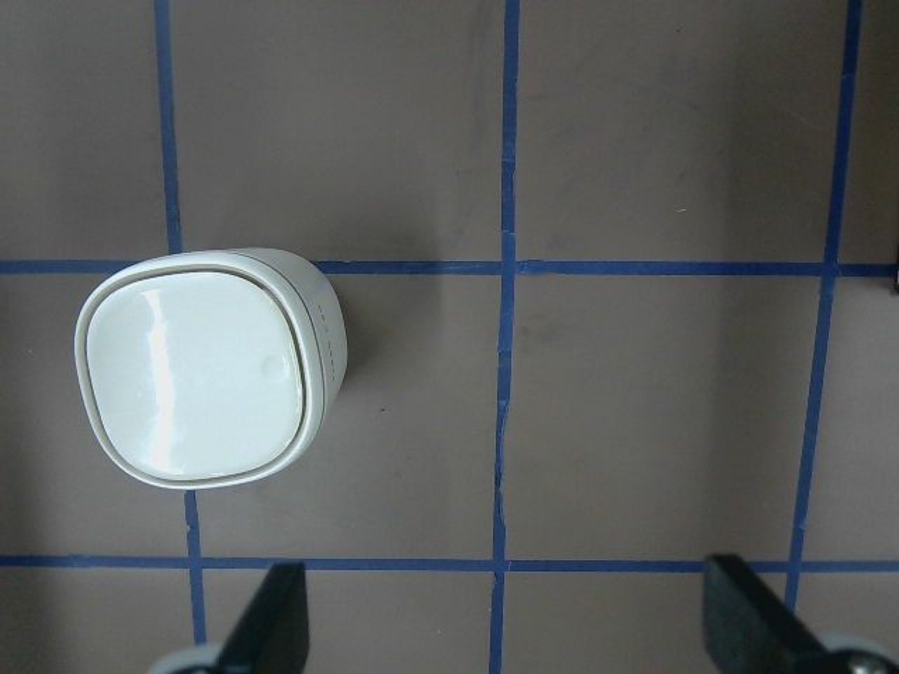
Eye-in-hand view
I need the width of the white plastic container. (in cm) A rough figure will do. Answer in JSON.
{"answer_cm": 16}
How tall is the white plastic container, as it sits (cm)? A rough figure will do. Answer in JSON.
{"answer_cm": 14}
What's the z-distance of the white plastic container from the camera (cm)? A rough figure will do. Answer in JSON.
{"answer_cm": 35}
